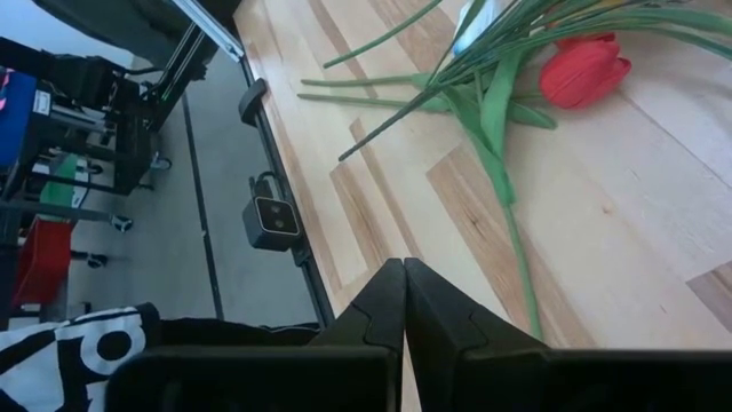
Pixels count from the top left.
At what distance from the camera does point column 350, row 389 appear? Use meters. Approximately 0.036 m.
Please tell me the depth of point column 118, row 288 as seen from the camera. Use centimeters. Approximately 300.5 cm.
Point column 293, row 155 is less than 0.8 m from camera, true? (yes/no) Yes.
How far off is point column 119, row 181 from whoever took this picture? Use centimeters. Approximately 292.0 cm.
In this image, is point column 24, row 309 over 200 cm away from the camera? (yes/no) Yes.
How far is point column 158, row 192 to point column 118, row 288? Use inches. Approximately 35.3 in.
